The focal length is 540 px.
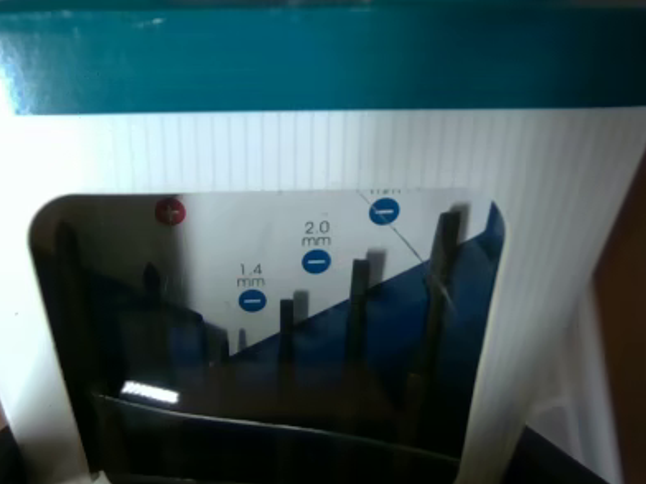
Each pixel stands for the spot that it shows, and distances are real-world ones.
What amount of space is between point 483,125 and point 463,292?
0.83 inches

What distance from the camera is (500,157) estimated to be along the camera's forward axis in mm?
55

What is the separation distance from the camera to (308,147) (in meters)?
0.05

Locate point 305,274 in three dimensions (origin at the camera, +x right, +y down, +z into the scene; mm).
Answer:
(-2, 4, 71)

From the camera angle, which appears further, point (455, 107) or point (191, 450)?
point (191, 450)

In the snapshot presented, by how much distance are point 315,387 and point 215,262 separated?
0.89 inches

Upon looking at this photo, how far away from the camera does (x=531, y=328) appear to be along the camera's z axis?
0.07m

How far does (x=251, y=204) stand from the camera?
0.219 feet

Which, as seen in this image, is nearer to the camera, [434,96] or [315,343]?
[434,96]

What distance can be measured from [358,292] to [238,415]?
2.4cm

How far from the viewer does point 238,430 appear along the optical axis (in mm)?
74

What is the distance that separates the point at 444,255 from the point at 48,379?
0.05m

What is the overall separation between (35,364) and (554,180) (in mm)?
63

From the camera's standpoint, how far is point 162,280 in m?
0.07

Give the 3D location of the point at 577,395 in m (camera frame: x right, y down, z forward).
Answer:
(0.137, 0.084, 0.306)

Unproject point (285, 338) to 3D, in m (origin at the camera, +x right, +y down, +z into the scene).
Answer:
(-0.005, 0.013, 0.073)

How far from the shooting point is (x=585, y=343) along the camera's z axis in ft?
0.98

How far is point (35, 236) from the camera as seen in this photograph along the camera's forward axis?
0.06 m

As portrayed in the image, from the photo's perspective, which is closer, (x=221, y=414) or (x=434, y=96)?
(x=434, y=96)

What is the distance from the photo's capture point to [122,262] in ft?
0.22
